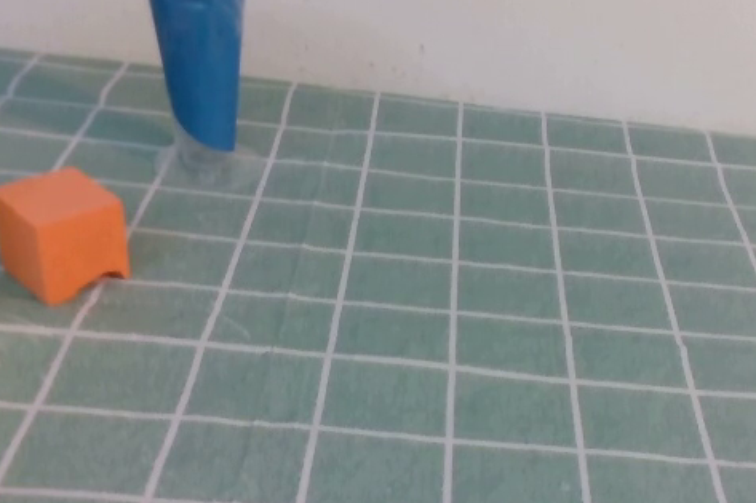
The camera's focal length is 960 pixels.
A grasp on the orange block requires a jaw opening of about 5.0 cm.
